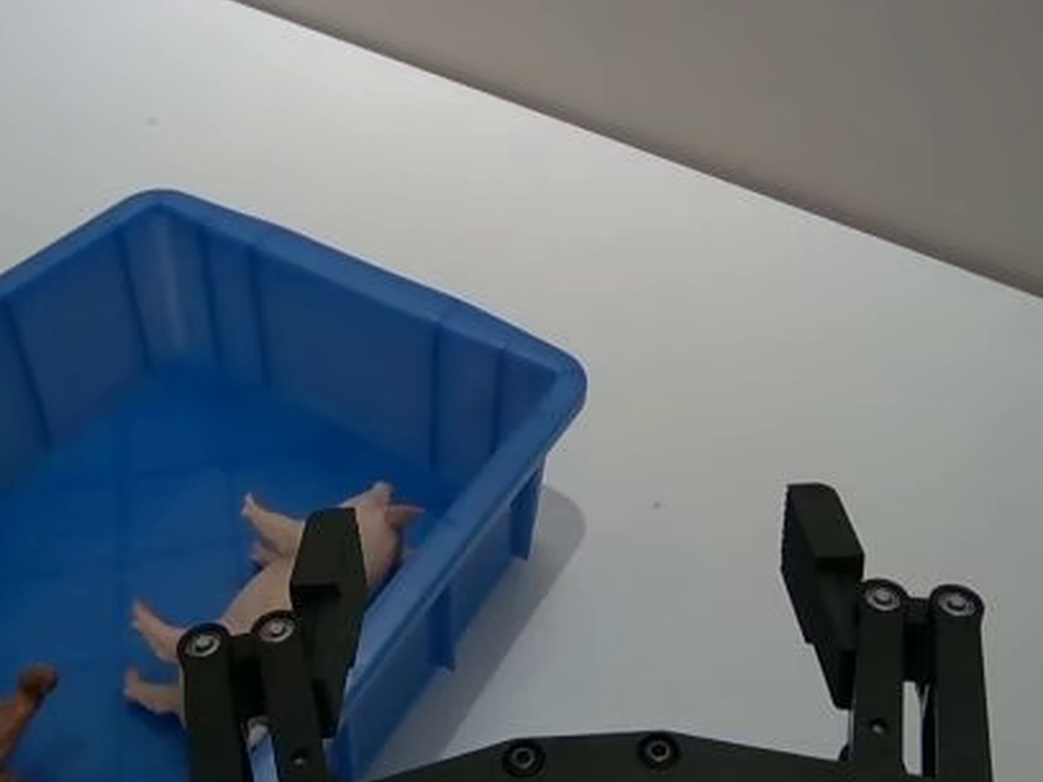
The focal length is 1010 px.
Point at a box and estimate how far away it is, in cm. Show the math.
Location: (472, 383)
Edges: (36, 781), (226, 209)
Span in the image = sqrt((226 - 36)**2 + (781 - 209)**2) = 603 px
Real span ~ 18.0 cm
Distance = focal length * real span / span in the image = 1010 * 18.0 / 603 = 30.1 cm
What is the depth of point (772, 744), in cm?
29.1
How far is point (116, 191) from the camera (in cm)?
48.5
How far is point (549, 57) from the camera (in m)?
0.572
